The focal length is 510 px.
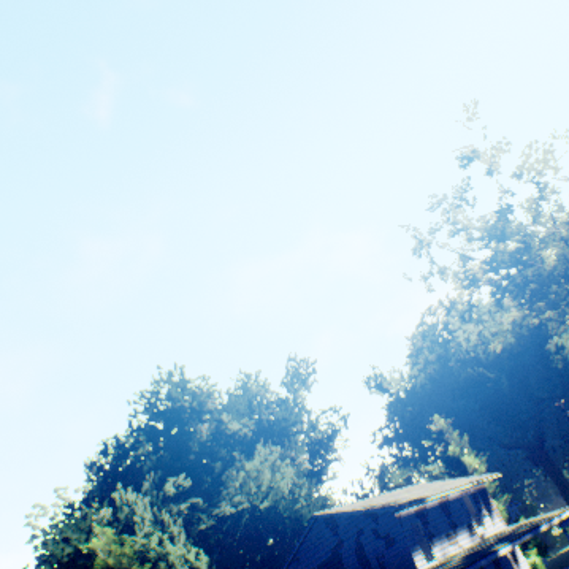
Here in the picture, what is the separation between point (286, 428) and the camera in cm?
5147

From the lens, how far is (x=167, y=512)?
1669 inches

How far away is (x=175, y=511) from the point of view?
43800 millimetres

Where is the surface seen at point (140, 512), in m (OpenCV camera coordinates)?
(-9.83, 15.83, 41.02)

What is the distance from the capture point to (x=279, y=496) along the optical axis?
133 ft

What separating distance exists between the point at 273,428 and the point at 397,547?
23.3m

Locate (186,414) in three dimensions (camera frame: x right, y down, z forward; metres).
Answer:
(-8.56, 11.52, 50.90)

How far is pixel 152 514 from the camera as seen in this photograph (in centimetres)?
4571

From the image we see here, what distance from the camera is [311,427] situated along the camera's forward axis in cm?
5065

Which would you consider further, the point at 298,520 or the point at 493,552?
the point at 298,520

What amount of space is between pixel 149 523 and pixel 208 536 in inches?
203

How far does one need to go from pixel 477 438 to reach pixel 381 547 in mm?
52736

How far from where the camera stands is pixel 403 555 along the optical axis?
28.4 metres

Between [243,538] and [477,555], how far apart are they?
27.5 metres

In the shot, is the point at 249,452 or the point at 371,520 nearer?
the point at 371,520

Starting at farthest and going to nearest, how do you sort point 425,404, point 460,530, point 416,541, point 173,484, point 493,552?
point 425,404, point 173,484, point 460,530, point 416,541, point 493,552

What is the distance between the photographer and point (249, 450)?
5087 cm

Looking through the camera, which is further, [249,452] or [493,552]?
[249,452]

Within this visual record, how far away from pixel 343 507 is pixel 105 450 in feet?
99.7

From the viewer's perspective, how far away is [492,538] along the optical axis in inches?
1176

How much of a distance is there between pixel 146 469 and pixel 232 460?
24.4 feet

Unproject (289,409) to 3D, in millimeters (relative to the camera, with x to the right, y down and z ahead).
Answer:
(880, 11325, 50248)

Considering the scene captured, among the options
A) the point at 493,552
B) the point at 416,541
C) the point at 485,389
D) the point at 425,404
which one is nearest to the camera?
the point at 493,552
